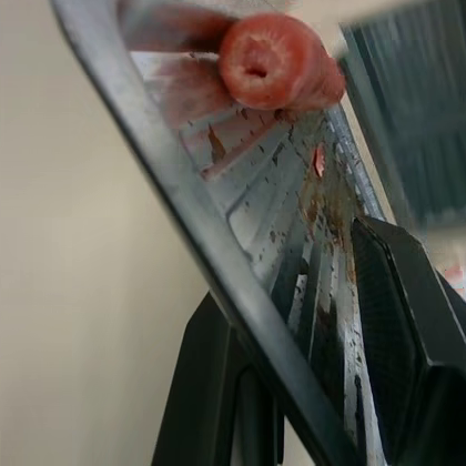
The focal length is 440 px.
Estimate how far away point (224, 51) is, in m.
0.075
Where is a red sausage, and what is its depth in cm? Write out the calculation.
Location: (276, 66)
Edge pixels: (281, 14), (281, 108)
Size in pixels = 108 - 14 = 94 px
True size ~ 1.6 cm
Depth = focal length * true size / size in pixels = 440 * 1.6 / 94 = 7.5 cm
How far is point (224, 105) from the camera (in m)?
0.078
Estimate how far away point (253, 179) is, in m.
0.079
